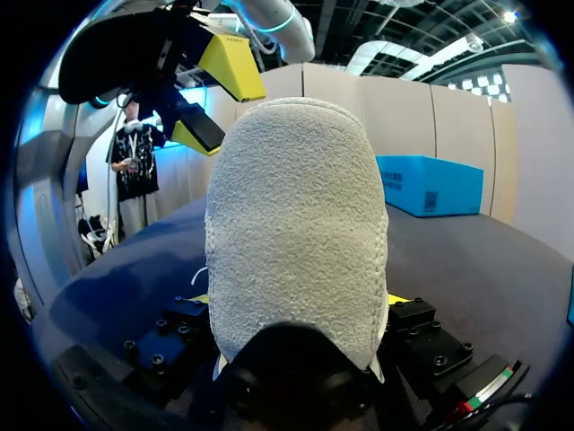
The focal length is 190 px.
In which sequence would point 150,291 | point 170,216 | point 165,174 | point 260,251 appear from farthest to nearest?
point 165,174, point 170,216, point 150,291, point 260,251

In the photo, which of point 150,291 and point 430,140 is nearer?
point 150,291

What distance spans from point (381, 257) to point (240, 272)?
2.01 inches

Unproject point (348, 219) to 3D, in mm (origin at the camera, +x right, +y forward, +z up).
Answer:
(17, 64, 0)

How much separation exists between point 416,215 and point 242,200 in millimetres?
428

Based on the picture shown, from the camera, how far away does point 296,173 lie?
0.063 meters

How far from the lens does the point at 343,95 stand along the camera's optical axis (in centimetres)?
150.1

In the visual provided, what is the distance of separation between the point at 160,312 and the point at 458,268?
0.329 m

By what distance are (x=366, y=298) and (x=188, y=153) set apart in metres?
2.151

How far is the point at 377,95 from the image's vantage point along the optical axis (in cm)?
150.8

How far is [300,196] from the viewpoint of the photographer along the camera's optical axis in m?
0.063

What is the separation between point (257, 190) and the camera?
6.4cm

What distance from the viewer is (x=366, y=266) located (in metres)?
0.062

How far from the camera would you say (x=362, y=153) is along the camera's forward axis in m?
0.068

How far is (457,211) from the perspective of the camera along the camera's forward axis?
1.244 ft

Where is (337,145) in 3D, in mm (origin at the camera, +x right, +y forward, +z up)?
(14, 65, 27)

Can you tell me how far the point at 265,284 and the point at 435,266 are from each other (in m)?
0.220

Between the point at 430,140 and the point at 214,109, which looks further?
the point at 214,109

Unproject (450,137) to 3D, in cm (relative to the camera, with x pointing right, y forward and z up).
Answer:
(160.6, 138.0, 88.2)

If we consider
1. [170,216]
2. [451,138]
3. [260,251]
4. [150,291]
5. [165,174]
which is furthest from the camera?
[165,174]

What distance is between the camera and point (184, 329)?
0.060 meters

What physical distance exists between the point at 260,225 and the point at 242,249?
1.0 centimetres

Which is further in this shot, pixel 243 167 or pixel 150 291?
pixel 150 291
